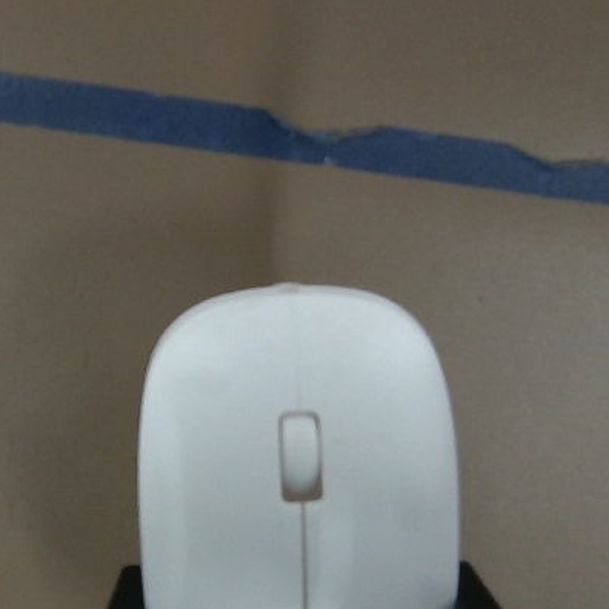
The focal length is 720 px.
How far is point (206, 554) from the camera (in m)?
0.13
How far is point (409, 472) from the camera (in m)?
0.13
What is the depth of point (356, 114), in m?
0.15
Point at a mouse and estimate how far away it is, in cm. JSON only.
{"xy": [297, 449], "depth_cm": 12.7}
